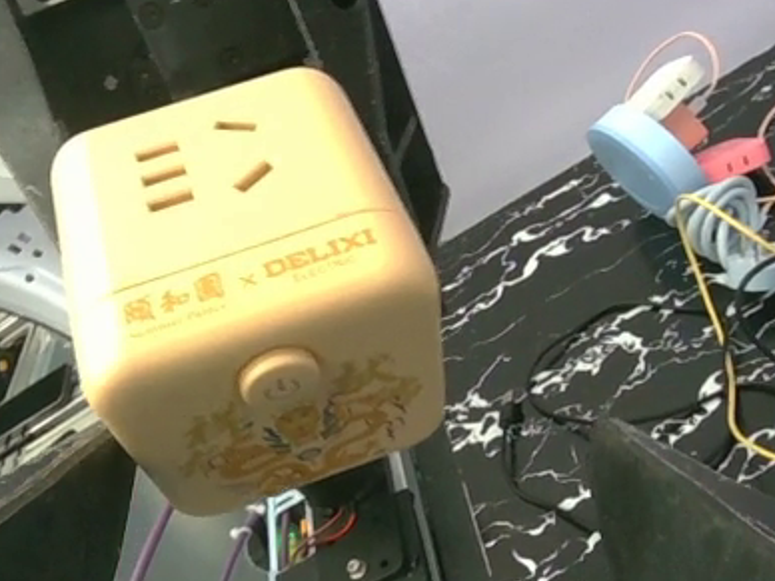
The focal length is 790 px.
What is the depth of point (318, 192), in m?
0.12
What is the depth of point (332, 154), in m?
0.13
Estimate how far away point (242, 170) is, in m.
0.13
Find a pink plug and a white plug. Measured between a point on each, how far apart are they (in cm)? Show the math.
Pink plug: pixel (736, 156), depth ≈ 57.1 cm
White plug: pixel (674, 80), depth ≈ 56.2 cm
Difference in the image plane ≈ 7.2 cm
Depth difference = 57.1 − 56.2 = 0.9 cm
Straight-line distance = √(difference in the image plane² + depth difference²) = √(7.2² + 0.9²) = 7.3 cm
